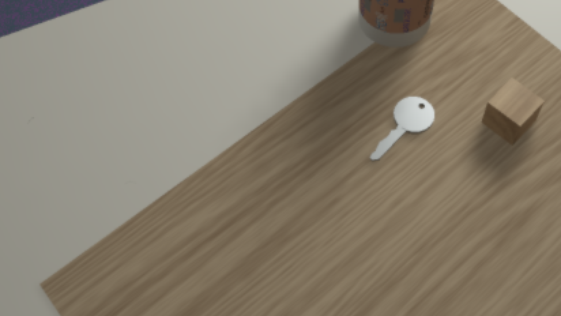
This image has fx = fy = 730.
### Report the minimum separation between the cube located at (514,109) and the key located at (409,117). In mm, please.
29 millimeters

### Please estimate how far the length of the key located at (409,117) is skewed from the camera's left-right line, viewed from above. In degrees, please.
63 degrees

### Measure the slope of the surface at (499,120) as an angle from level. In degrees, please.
89 degrees

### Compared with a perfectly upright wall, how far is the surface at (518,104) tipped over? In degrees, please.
90 degrees

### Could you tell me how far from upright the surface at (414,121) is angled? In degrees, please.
90 degrees

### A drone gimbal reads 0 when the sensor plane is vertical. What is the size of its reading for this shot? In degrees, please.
63 degrees

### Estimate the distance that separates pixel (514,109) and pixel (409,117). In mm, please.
63 millimeters

